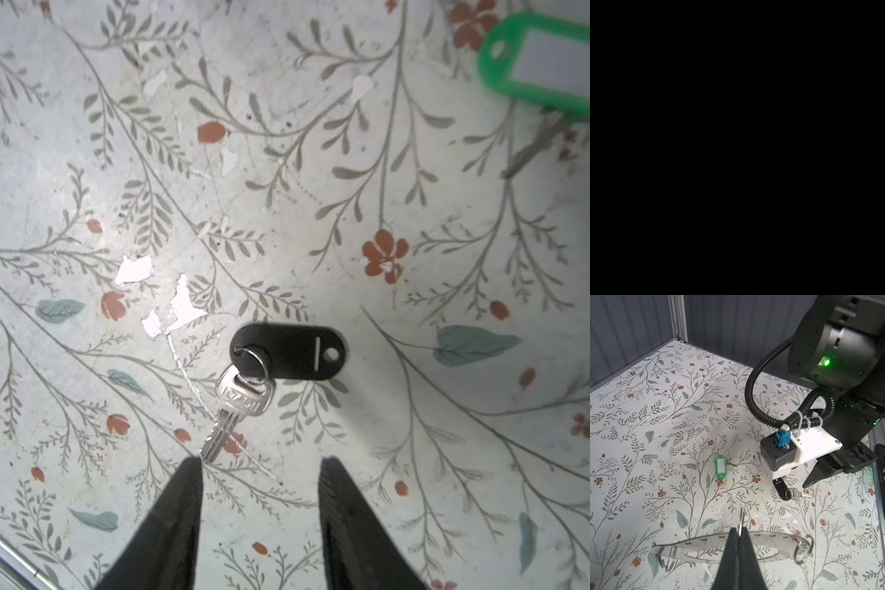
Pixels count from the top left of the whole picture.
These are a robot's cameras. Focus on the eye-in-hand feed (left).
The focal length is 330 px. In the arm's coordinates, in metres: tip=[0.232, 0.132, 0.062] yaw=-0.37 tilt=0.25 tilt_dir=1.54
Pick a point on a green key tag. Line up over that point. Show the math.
Green key tag: pixel (562, 64)
Going straight down, the gripper lands at: (267, 381)
Offset right in the picture ≈ 0.094 m
Offset up in the picture ≈ 0.111 m
Picture right, in the arm's axes = (cos(yaw), sin(yaw)) = (cos(-0.37), sin(-0.37)) = (0.932, -0.362)
Picture up, in the arm's axes = (-sin(yaw), cos(yaw)) = (0.362, 0.932)
Move = offset right × picture right + offset up × picture up = 0.094 × (0.932, -0.362) + 0.111 × (0.362, 0.932) = (0.128, 0.069) m
New position = tip + move = (0.232, 0.132) + (0.128, 0.069) = (0.360, 0.201) m
Length of the move = √(0.128² + 0.069²) = 0.145 m
Lined up before moving (within 0.02 m)? 0.145 ≥ 0.02, so no
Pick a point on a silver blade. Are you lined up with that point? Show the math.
Silver blade: pixel (218, 436)
Going straight down, the gripper lands at: (267, 381)
Offset right in the picture ≈ -0.023 m
Offset up in the picture ≈ -0.030 m
Picture right, in the arm's axes = (cos(yaw), sin(yaw)) = (cos(-0.37), sin(-0.37)) = (0.932, -0.362)
Picture up, in the arm's axes = (-sin(yaw), cos(yaw)) = (0.362, 0.932)
Move = offset right × picture right + offset up × picture up = -0.023 × (0.932, -0.362) + (-0.030) × (0.362, 0.932) = (-0.032, -0.020) m
New position = tip + move = (0.232, 0.132) + (-0.032, -0.020) = (0.200, 0.112) m
Length of the move = √((-0.032)² + (-0.020)²) = 0.038 m
Lined up (within 0.02 m)? 0.038 ≥ 0.02, so no
